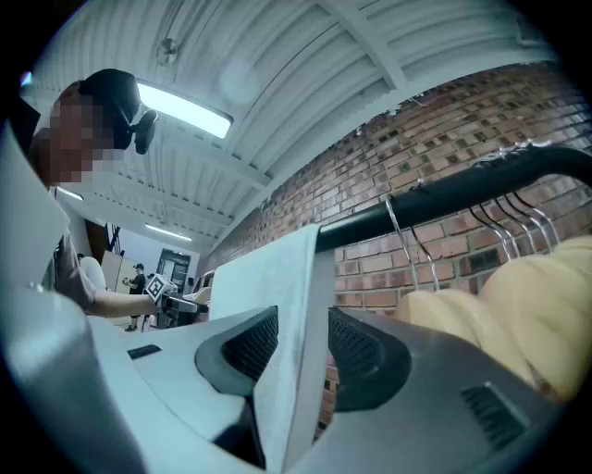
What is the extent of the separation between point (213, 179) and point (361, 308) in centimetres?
230.1

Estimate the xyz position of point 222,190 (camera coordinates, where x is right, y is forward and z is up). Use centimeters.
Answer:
(-122.9, 200.7, 78.2)

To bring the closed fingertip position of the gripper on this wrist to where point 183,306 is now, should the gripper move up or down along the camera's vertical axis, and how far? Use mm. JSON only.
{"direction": "down", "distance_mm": 139}

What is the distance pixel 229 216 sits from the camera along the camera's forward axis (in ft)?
8.891

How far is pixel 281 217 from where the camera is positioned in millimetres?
1080

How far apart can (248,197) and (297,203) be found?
4.916 ft

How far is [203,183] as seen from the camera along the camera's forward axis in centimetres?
185.3

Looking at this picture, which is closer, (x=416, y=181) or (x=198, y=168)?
(x=416, y=181)

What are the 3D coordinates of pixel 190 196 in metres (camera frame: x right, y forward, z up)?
(-1.997, 2.120, 0.775)

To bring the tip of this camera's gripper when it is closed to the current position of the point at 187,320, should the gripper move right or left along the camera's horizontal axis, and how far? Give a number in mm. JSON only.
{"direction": "left", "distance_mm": 321}

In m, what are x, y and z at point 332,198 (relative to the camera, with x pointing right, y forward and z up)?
(0.180, 0.727, 0.219)

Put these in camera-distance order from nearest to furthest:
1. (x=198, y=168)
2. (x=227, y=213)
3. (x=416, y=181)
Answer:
(x=416, y=181), (x=198, y=168), (x=227, y=213)

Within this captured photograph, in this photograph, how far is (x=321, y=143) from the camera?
0.998 metres

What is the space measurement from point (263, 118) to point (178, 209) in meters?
2.300

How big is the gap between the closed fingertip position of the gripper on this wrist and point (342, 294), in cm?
47.9

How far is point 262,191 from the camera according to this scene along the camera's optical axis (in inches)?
66.37

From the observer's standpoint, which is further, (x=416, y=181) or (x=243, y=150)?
(x=243, y=150)

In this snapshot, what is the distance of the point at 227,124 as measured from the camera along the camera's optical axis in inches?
29.92

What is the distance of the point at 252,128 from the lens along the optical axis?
115.4 cm

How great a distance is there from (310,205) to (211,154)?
52.88 inches

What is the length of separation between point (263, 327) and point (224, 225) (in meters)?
3.052

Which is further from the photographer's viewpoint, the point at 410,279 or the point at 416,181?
the point at 416,181

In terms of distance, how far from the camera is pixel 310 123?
111.2 centimetres

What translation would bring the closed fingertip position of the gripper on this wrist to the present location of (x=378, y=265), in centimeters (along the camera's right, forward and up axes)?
(28.9, 34.6, -4.0)

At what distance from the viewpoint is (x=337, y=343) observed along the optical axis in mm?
86

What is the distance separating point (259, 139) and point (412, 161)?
56.27 inches

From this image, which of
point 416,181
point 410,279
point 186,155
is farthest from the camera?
point 186,155
